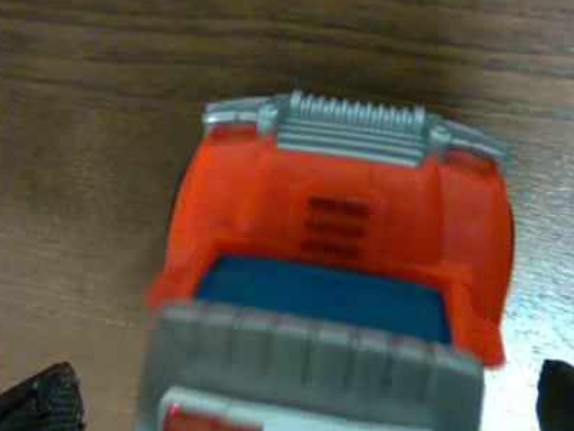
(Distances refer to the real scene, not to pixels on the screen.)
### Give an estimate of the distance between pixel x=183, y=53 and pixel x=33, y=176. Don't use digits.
fifty-four millimetres

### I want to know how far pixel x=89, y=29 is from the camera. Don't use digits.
one hundred ten millimetres

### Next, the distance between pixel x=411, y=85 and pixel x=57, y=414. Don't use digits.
ninety-eight millimetres

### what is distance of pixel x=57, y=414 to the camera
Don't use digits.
eighty-eight millimetres

